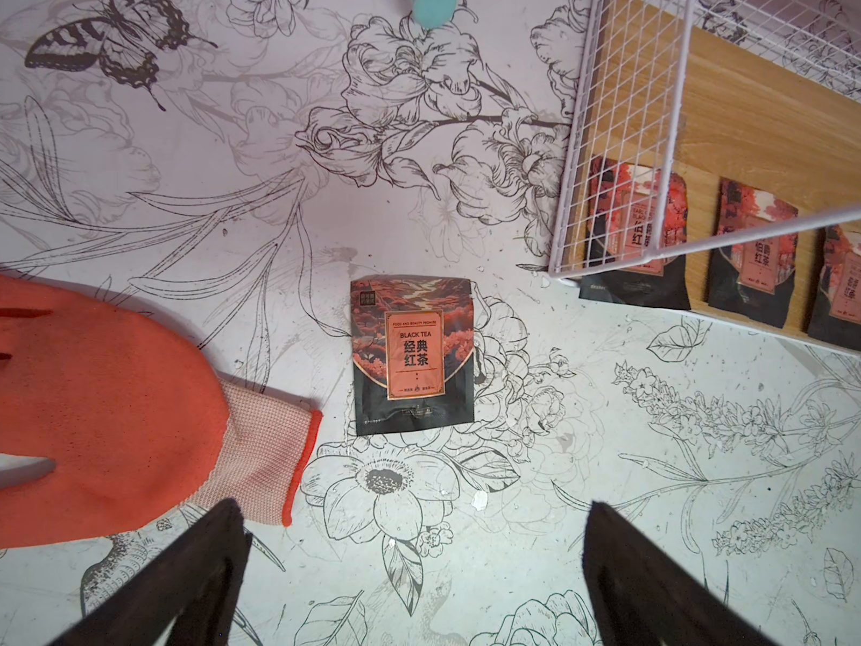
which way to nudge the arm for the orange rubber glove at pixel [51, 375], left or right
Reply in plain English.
For the orange rubber glove at pixel [51, 375], it's left.

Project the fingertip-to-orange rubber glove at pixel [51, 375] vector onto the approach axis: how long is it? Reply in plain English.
Something like 8.3 centimetres.

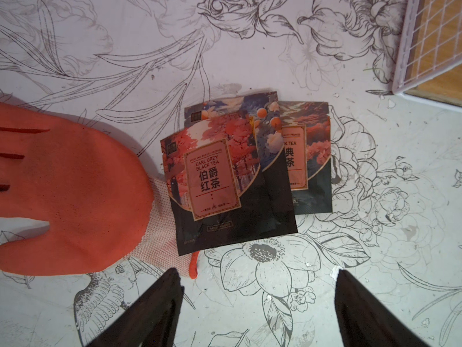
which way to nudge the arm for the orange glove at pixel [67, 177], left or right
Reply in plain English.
For the orange glove at pixel [67, 177], it's left.

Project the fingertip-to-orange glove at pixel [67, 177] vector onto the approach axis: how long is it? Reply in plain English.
Something like 7.0 centimetres.

